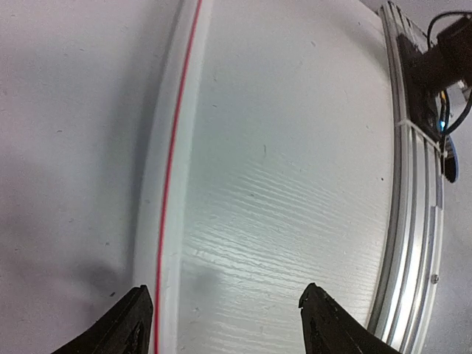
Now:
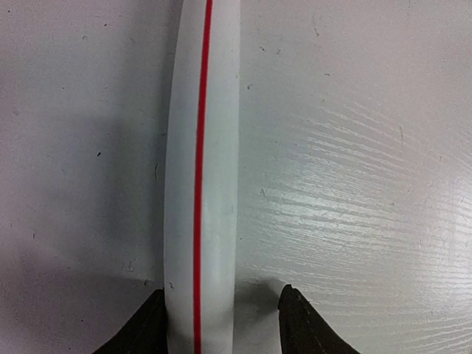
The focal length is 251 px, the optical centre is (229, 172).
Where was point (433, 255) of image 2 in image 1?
[293, 241]
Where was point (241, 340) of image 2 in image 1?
[132, 276]
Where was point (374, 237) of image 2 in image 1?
[235, 214]
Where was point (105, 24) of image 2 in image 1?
[82, 50]
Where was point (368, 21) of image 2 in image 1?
[257, 74]
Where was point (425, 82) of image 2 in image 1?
[296, 118]
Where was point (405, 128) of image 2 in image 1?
[269, 146]
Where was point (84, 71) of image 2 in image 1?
[62, 77]
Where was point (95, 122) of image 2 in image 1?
[62, 111]
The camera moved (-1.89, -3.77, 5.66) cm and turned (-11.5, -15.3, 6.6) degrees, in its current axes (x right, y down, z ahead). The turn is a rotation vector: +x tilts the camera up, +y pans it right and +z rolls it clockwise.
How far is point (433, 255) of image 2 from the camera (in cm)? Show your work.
In image 1: (293, 241)
Lens distortion: too large to triangulate
Estimated depth ≈ 10.1 cm
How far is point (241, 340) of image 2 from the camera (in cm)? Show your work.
In image 1: (132, 276)
Lens distortion: too large to triangulate
Estimated depth ≈ 9.5 cm
